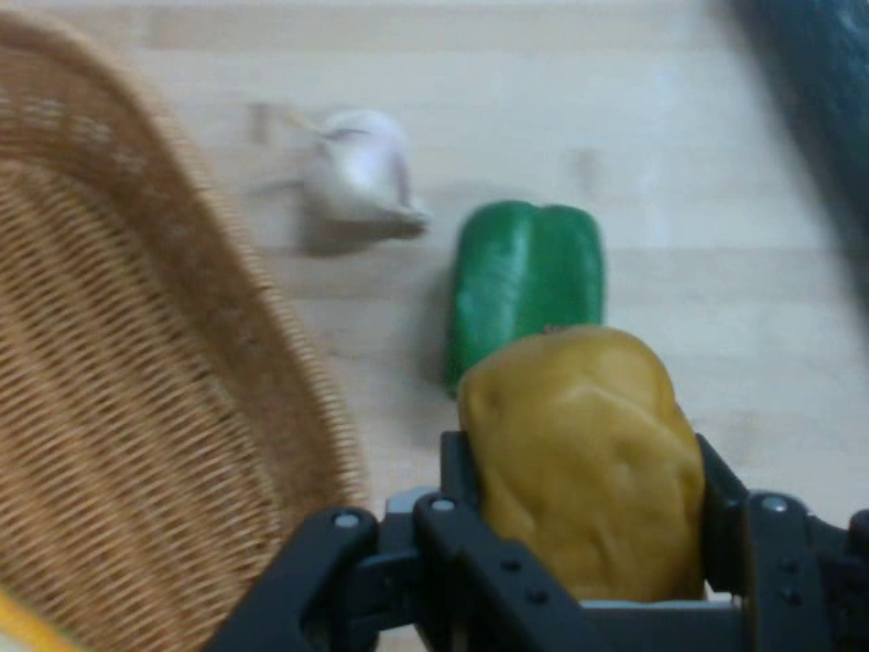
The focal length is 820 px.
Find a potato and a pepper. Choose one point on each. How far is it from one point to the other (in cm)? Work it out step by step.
Potato: at (584, 463), depth ~ 15.0 cm
Pepper: at (523, 279), depth ~ 31.2 cm
Difference in the image plane ~ 4.3 cm
Depth difference = 31.2 - 15.0 = 16.2 cm
Straight-line distance = sqrt(difference in the image plane**2 + depth difference**2) = sqrt(4.3**2 + 16.2**2) = 16.8 cm
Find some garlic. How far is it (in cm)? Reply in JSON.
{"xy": [356, 169], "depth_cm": 33.4}
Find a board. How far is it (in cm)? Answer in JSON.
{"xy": [652, 136], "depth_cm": 37.7}
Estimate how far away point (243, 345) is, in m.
0.331
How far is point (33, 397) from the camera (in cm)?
36.2
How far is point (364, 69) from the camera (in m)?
0.387
